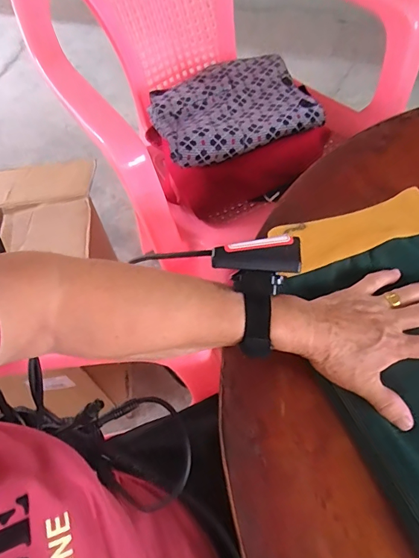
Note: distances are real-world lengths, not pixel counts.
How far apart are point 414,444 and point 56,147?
1222 mm

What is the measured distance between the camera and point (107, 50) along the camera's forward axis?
4.540 ft

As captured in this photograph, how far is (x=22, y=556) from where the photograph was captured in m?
0.184

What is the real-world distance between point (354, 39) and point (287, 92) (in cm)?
112.3

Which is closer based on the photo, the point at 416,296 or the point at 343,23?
the point at 416,296

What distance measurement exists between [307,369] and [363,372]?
0.050 meters

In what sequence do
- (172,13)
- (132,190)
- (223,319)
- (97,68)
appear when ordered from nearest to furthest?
(223,319), (132,190), (172,13), (97,68)

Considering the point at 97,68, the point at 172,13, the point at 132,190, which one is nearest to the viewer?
the point at 132,190

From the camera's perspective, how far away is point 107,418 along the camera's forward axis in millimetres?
361

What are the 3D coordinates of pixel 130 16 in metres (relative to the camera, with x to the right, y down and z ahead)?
(-0.129, -0.430, 0.688)

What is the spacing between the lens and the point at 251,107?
648mm

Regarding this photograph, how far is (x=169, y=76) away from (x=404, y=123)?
0.449 meters

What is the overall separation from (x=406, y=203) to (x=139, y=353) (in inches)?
12.48

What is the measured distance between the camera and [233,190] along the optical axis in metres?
0.639

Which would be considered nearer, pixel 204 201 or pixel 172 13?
pixel 204 201

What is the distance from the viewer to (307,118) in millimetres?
613

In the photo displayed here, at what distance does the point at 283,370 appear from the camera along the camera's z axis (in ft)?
1.220

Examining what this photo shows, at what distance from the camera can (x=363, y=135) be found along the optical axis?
521 mm

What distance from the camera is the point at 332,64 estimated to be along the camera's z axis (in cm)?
134.0

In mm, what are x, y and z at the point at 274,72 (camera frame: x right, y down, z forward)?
(108, -342, 691)

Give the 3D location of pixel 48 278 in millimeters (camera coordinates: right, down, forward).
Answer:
(-108, -1, 279)

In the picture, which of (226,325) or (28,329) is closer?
(28,329)

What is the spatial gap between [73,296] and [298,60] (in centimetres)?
142.0
